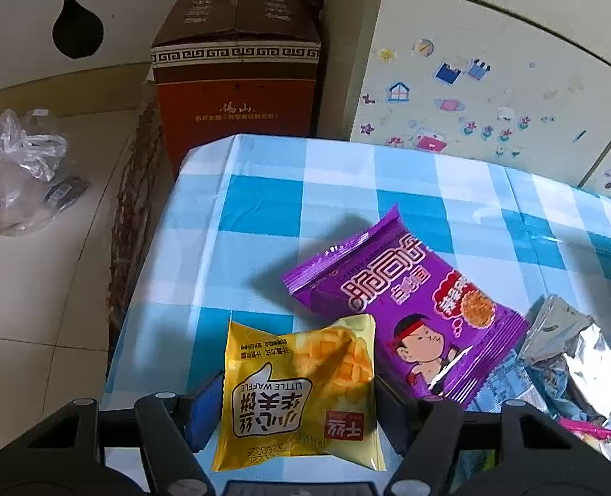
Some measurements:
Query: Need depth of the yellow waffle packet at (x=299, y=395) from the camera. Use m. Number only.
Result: 0.129
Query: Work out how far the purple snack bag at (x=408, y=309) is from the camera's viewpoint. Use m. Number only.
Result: 0.185
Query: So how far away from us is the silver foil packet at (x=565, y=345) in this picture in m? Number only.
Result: 0.184
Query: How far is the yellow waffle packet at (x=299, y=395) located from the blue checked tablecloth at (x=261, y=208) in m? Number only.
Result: 0.155
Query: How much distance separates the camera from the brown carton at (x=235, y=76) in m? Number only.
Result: 0.432
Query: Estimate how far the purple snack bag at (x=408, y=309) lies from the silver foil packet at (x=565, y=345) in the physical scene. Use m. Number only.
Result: 0.109
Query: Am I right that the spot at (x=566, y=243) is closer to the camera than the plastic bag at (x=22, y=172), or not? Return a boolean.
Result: True
